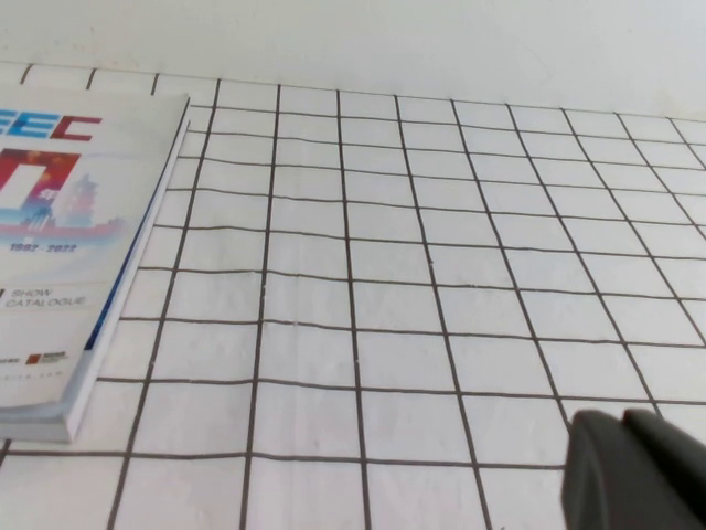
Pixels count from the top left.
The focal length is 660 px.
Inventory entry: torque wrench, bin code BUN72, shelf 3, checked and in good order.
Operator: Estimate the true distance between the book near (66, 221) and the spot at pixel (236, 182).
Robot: 10.6 centimeters.
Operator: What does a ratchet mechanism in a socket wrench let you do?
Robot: It lets you keep turning a fastener in one direction without lifting the wrench off after each stroke.
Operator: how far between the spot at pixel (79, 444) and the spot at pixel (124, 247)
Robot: 11.5 centimeters.
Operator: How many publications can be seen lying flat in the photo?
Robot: Just one
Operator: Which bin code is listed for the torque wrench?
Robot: BUN72
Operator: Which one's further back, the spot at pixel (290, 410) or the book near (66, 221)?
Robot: The book near (66, 221).
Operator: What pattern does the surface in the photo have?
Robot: A grid of dark lines on white
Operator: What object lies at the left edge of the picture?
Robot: It is a thick printed show catalogue with a pale cover.
